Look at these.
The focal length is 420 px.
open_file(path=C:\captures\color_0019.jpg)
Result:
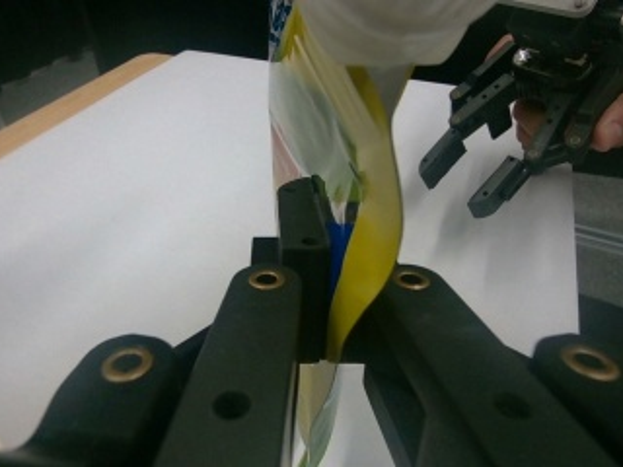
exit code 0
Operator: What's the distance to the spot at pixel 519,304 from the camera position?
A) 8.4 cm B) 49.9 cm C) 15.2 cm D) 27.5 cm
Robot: D
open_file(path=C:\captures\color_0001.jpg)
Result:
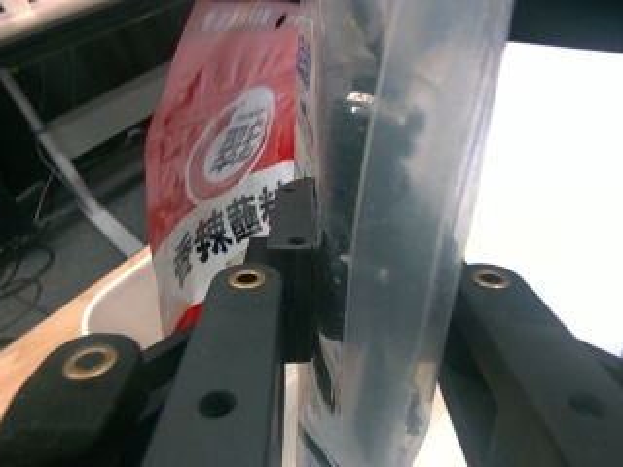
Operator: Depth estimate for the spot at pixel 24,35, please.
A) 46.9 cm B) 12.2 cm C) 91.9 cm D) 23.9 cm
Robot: C
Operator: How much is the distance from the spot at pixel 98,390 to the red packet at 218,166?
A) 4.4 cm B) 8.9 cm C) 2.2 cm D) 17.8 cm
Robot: D
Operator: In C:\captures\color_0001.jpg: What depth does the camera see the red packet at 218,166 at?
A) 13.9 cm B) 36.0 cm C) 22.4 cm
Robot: C
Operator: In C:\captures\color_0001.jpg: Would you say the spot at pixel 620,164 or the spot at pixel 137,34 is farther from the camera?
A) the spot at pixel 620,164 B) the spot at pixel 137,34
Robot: B
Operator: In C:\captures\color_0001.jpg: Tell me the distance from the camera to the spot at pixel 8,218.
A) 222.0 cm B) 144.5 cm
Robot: B
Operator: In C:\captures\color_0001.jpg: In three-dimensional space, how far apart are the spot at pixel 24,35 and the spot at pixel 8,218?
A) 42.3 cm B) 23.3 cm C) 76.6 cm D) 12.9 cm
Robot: C
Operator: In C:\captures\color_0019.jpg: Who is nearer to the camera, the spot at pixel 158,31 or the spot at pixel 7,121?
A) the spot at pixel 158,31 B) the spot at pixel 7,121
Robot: A
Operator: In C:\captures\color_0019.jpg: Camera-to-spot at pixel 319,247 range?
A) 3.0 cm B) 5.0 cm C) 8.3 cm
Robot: C
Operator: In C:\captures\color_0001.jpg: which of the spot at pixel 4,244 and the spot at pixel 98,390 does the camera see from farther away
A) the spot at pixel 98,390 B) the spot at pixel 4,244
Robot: B
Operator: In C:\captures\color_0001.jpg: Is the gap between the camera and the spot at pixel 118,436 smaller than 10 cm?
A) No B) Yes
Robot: B
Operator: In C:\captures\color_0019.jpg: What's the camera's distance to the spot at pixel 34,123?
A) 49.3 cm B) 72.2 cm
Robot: A
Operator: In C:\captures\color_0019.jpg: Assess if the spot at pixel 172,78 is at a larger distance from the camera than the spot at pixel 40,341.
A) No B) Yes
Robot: B
